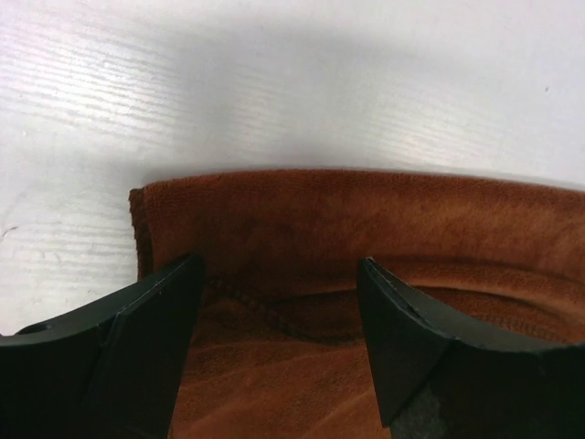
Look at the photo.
(1) Report the depth value at the spot at (473, 246). Report lengths in cm.
Solution: ~18 cm
(2) Which of the spot at (490, 57) and the spot at (79, 129) is the camera farther from?
Solution: The spot at (490, 57)
(3) Estimate the distance from the camera to the spot at (458, 174). Report lengths in cm.
Solution: ~18 cm
(4) Give the depth of the spot at (130, 241) relative to the camera. Report lengths in cm.
Solution: ~15 cm
